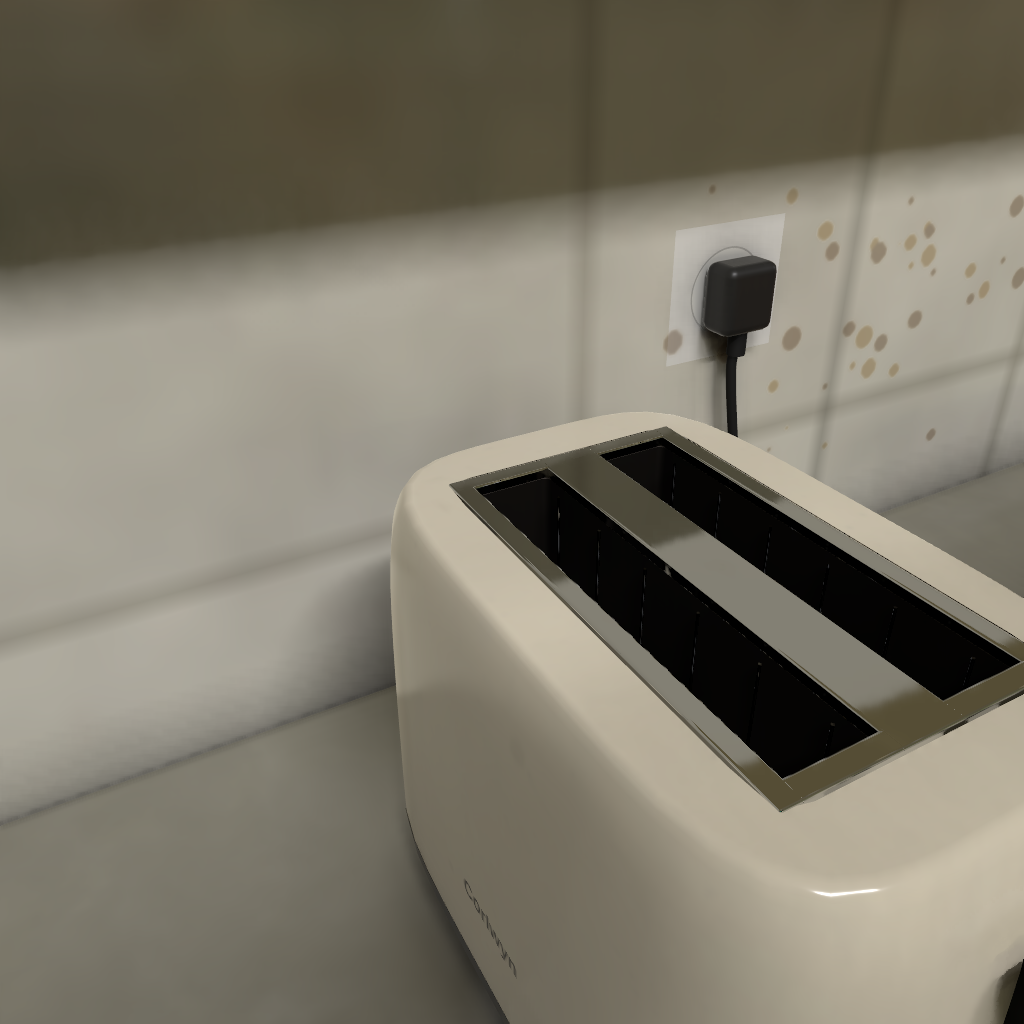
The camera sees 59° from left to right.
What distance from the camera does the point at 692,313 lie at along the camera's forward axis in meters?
0.523

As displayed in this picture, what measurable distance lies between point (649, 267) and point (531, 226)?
0.262ft

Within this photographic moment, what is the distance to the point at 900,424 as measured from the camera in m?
0.664

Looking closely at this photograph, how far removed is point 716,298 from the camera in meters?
0.509

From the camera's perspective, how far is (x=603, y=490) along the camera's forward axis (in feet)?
1.125

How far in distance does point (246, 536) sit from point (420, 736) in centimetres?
15.1

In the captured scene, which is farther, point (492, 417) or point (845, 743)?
point (492, 417)

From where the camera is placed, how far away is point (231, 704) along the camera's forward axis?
0.490 meters

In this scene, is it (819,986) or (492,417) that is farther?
(492,417)

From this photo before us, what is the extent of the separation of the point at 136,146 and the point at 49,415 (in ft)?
0.380

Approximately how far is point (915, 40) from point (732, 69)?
0.131 meters

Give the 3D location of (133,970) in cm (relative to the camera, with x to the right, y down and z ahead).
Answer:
(-16.0, 19.4, 38.4)

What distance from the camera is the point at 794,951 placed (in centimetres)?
19.7

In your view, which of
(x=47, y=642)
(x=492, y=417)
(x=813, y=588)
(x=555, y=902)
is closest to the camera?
(x=555, y=902)

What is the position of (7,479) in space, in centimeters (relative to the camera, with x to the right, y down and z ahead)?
(-21.3, -1.4, 38.4)

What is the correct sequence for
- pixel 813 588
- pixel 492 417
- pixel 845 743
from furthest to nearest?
pixel 492 417 > pixel 813 588 > pixel 845 743

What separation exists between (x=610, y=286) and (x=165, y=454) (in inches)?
9.55

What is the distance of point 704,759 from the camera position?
22.6 centimetres

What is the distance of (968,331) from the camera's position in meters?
0.654

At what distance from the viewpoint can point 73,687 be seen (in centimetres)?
44.1

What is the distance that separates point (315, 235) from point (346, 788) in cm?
27.3

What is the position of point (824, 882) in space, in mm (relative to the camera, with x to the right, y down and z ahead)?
(67, 80, 196)
